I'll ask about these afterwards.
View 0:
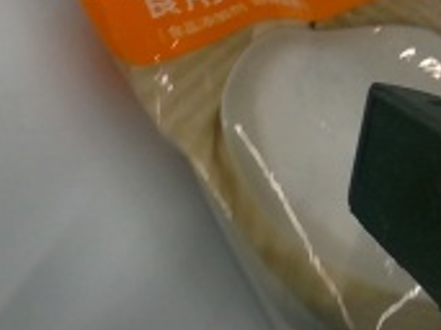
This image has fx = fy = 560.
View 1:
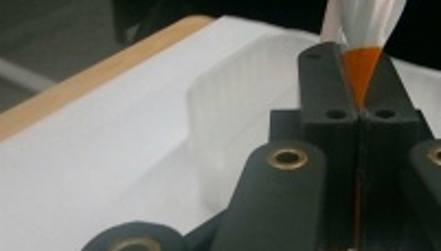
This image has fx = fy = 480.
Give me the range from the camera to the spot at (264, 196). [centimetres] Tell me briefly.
7 cm from the camera.

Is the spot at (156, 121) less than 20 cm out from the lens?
no

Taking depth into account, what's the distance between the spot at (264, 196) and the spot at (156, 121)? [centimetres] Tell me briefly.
Around 40 cm.

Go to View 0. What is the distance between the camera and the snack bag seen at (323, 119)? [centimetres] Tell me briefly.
16 cm or so.

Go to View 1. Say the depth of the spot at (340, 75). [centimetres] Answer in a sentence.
The depth is 10 cm.

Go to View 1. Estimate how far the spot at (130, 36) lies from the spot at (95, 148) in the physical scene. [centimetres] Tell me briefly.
Roughly 130 cm.

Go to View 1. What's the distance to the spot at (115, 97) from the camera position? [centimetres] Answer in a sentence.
The depth is 50 cm.

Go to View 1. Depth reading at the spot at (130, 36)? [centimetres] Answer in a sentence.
It's about 168 cm away.

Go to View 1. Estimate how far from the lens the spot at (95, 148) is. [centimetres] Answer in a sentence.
It's roughly 43 cm from the lens.

